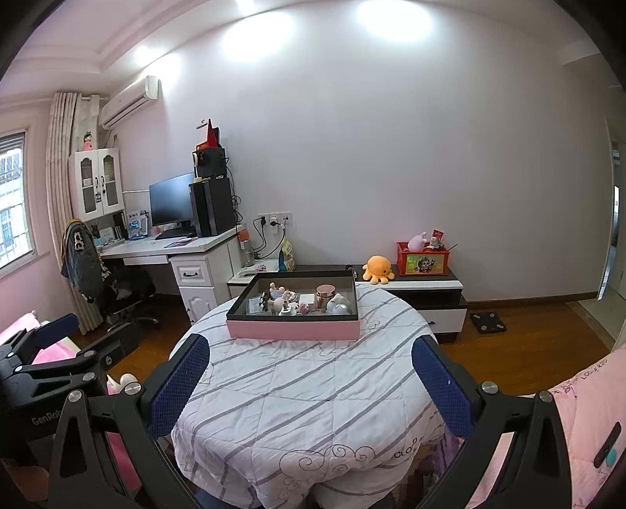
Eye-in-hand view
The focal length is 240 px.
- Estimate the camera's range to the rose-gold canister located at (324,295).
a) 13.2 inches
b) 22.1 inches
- b
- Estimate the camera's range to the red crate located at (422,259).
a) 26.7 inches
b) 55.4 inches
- b
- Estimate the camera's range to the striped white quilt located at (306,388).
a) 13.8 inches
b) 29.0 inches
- a
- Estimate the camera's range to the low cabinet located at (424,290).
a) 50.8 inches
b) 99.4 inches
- a
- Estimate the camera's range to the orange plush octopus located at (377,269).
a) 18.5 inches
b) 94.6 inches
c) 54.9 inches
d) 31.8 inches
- c
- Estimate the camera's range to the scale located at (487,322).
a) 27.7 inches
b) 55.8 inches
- b
